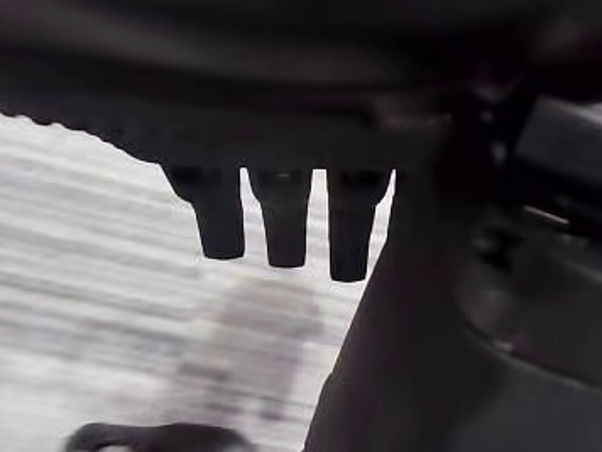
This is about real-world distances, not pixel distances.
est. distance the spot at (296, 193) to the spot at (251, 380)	50.1 centimeters.
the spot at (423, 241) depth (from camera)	6.4 centimeters.
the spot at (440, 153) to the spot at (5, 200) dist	66.6 centimeters.
